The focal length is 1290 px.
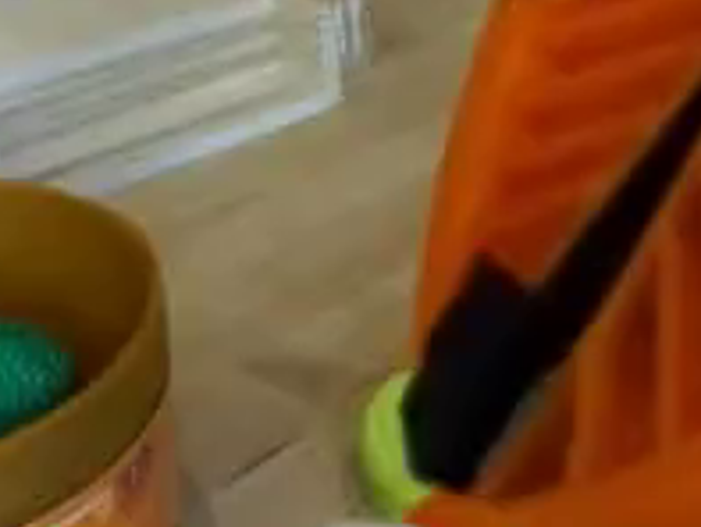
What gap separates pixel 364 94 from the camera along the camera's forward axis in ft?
2.26

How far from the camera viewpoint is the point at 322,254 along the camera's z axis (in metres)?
0.56

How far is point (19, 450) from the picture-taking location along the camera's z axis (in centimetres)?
30.8

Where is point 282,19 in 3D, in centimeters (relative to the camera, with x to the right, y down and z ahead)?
(-2.9, -11.7, 66.2)

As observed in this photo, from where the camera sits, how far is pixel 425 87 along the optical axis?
27.41 inches

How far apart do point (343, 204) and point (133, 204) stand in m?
0.09

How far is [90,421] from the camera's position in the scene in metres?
0.32

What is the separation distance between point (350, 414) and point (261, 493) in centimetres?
4.8

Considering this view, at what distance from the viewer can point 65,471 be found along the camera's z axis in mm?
320

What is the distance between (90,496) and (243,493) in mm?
107

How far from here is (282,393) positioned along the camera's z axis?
0.48 meters

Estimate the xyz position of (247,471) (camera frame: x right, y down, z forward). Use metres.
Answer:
(-0.033, 0.069, 0.442)

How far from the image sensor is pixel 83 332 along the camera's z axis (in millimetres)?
400

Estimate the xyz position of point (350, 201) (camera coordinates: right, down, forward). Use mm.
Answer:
(2, -27, 595)

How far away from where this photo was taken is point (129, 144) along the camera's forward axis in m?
0.62

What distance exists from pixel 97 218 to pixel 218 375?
117 millimetres
